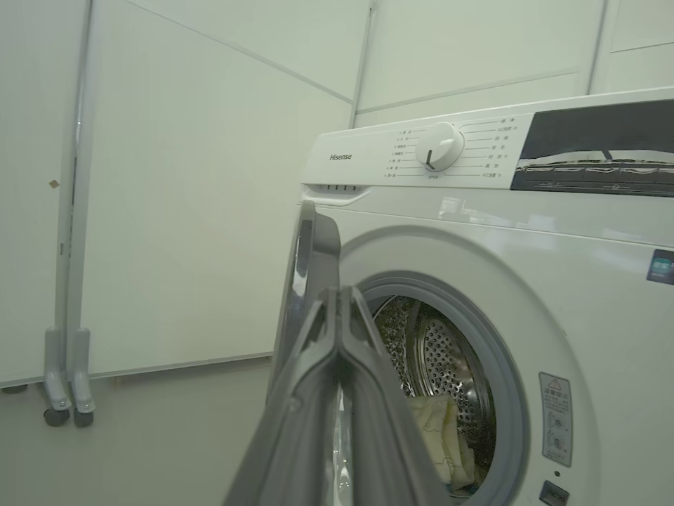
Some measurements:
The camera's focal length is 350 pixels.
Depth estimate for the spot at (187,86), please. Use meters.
1.081 m
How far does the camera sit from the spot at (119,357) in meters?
1.159 m
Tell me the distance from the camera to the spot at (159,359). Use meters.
1.235 m
